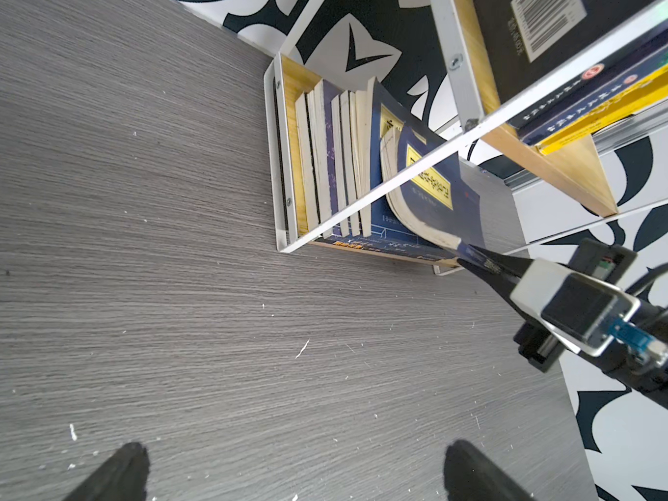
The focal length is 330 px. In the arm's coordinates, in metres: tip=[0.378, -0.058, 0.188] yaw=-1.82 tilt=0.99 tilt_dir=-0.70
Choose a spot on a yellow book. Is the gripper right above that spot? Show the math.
Yellow book: pixel (614, 109)
Going straight down, the gripper lands at: (151, 438)
Offset right in the image ≈ 0.166 m
Offset up in the image ≈ 0.158 m
Image right, in the arm's axes = (cos(yaw), sin(yaw)) = (cos(-1.82), sin(-1.82)) = (-0.247, -0.969)
Image up, in the arm's axes = (-sin(yaw), cos(yaw)) = (0.969, -0.247)
Move = offset right × image right + offset up × image up = 0.166 × (-0.247, -0.969) + 0.158 × (0.969, -0.247) = (0.112, -0.200) m
Goal = tip + move = (0.378, -0.058) + (0.112, -0.200) = (0.490, -0.258) m
Length of the move = √(0.112² + (-0.200)²) = 0.229 m
Lined up (within 0.02 m)? 0.229 ≥ 0.02, so no
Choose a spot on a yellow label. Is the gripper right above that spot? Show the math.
Yellow label: pixel (431, 181)
Going straight down, the gripper lands at: (151, 438)
Offset right in the image ≈ 0.207 m
Offset up in the image ≈ 0.214 m
Image right, in the arm's axes = (cos(yaw), sin(yaw)) = (cos(-1.82), sin(-1.82)) = (-0.247, -0.969)
Image up, in the arm's axes = (-sin(yaw), cos(yaw)) = (0.969, -0.247)
Move = offset right × image right + offset up × image up = 0.207 × (-0.247, -0.969) + 0.214 × (0.969, -0.247) = (0.156, -0.253) m
Goal = tip + move = (0.378, -0.058) + (0.156, -0.253) = (0.534, -0.311) m
Length of the move = √(0.156² + (-0.253)²) = 0.297 m
Lined up (within 0.02 m)? 0.297 ≥ 0.02, so no
